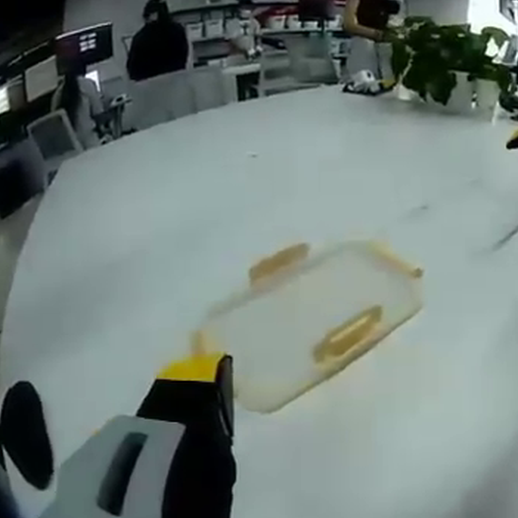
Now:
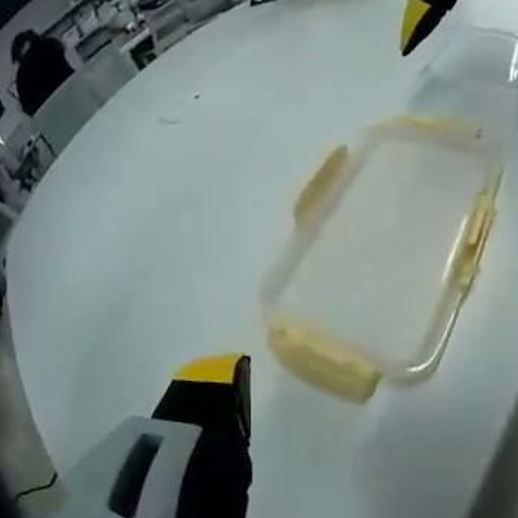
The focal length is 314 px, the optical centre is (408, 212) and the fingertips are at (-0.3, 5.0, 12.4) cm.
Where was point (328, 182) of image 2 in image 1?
[284, 263]
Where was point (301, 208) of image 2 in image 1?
[257, 273]
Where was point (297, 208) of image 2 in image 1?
[252, 271]
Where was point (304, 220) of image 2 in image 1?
[255, 282]
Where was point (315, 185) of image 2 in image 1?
[274, 261]
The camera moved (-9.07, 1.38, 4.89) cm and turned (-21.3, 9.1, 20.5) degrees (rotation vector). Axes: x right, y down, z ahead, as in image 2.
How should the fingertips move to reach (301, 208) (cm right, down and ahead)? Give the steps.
In image 1: (257, 273)
Lens distortion: too large to triangulate
Depth ≈ 17.5 cm
Right of the camera ≈ -6.2 cm
Down from the camera ≈ -0.2 cm
Offset = (right, down, depth) - fingertips = (-6.2, -0.2, 17.5) - (-0.3, 5.0, 12.4) = (-5.9, -5.2, 5.1) cm
Would the fingertips close on that exact spot? no
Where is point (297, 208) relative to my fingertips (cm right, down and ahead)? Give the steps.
In image 1: (252, 271)
Lens distortion: too large to triangulate
Depth ≈ 17.2 cm
Right of the camera ≈ -6.4 cm
Down from the camera ≈ -0.2 cm
Offset = (right, down, depth) - fingertips = (-6.4, -0.2, 17.2) - (-0.3, 5.0, 12.4) = (-6.1, -5.2, 4.8) cm
Would the fingertips close on that exact spot? no
